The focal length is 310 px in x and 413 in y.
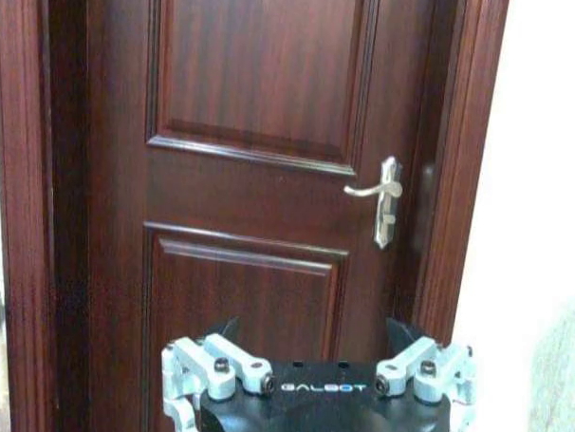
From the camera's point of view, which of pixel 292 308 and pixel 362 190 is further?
pixel 292 308

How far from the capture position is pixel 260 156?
661mm

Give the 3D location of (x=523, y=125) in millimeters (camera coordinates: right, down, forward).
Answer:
(434, -124, 554)

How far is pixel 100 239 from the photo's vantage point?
69.1 cm

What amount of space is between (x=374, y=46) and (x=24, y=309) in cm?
78.2

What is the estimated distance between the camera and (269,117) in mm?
655

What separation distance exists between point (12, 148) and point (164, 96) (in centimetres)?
26.4

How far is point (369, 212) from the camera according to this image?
668 mm

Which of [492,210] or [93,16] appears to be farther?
[93,16]

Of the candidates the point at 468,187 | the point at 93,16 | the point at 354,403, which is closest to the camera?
the point at 354,403

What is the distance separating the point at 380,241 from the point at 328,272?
125 mm

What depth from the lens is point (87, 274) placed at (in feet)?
2.275

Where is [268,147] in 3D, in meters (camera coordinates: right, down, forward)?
(-0.038, -0.109, 0.662)

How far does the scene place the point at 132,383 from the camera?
2.420ft

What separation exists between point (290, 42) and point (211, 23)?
0.536ft

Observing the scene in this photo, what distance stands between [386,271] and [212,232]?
0.392 meters

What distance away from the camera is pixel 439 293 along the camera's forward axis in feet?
1.888

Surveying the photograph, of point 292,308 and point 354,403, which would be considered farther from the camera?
point 292,308

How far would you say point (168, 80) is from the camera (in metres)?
0.650

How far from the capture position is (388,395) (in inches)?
5.09

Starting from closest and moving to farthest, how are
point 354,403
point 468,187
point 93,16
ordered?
point 354,403
point 468,187
point 93,16

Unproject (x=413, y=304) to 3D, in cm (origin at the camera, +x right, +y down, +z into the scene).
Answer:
(25.2, 13.2, 60.7)

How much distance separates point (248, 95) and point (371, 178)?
0.293 meters
